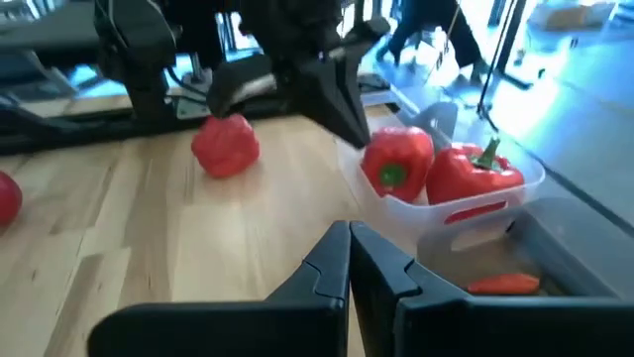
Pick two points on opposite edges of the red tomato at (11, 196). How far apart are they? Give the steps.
Physical size ≈ 4.6 cm
Edge pixels: (11, 178), (11, 221)
Size in the image = 221 - 178 = 43 px
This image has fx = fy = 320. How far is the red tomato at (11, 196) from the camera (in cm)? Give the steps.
Depth = focal length · physical size / size in the image = 320 · 4.6 / 43 = 34.2 cm
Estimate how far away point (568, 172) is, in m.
1.793
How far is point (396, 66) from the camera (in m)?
3.240
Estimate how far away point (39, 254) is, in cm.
30.8
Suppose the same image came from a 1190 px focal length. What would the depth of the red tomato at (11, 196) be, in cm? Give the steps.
Depth = focal length · physical size / size in the image = 1190 · 4.6 / 43 = 127.3 cm
